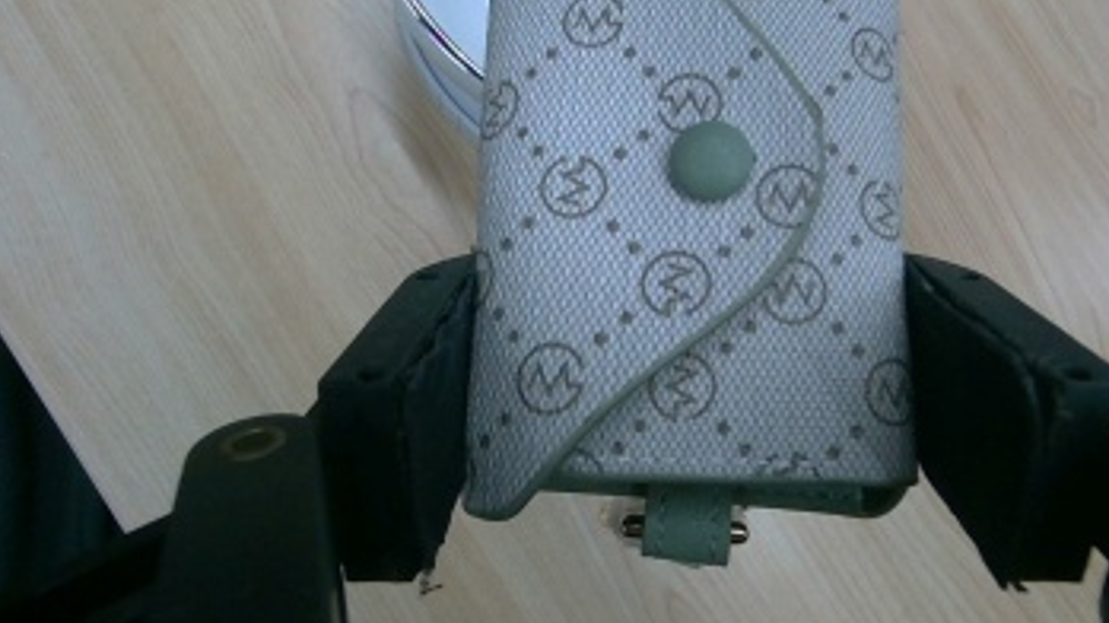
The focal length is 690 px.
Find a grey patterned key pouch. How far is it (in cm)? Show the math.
Position in the image: (691, 195)
Edges: (481, 220), (897, 220)
Span in pixels = 897 − 481 = 416 px
True span ≈ 5.2 cm
Distance = focal length × true span ÷ span in pixels = 690 × 5.2 ÷ 416 = 8.6 cm
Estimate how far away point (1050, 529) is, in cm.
6.8
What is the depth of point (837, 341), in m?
0.08
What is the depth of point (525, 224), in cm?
8.4
